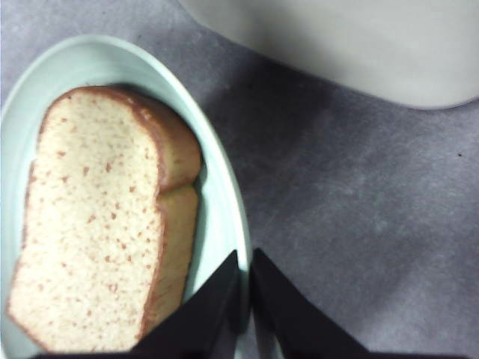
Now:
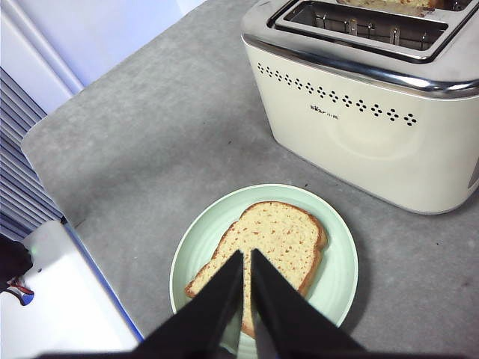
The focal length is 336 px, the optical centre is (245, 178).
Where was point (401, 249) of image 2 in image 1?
[399, 172]
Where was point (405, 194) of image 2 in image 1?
[399, 83]
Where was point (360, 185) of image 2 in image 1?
[325, 76]
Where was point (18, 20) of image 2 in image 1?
out of view
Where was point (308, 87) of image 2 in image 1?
out of view
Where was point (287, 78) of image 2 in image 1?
out of view
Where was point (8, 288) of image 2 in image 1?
out of view
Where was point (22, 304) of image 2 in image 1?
out of view
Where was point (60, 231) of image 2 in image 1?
out of view
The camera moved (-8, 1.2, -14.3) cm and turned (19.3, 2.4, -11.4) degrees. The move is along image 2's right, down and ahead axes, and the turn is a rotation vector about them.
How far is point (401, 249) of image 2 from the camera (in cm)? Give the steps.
Match in image 1: (399, 172)
Lens distortion: small
Without the rotation = (399, 172) rotated by (-19.3, -2.4, 11.4) degrees = (378, 319)
Shift in y = 319 − 249 = 70 px
Pixels from centre = 319 − 178 = 141 px
Depth = (focal length × move down − pixels from centre × move ahead) ÷ shift = (336 × 1.2 − 141 × (-14.3)) ÷ 70 = (403.2 − (-2016.3)) ÷ 70 = 2419.5 ÷ 70 = 34.6 cm
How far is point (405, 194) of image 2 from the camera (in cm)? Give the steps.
Match in image 1: (399, 83)
Lens distortion: small
Without the rotation = (399, 83) rotated by (-19.3, -2.4, 11.4) degrees = (383, 228)
Shift in y = 228 − 194 = 34 px
Pixels from centre = 228 − 178 = 50 px
Depth = (focal length × move down − pixels from centre × move ahead) ÷ shift = (336 × 1.2 − 50 × (-14.3)) ÷ 34 = (403.2 − (-715)) ÷ 34 = 1118.2 ÷ 34 = 32.9 cm
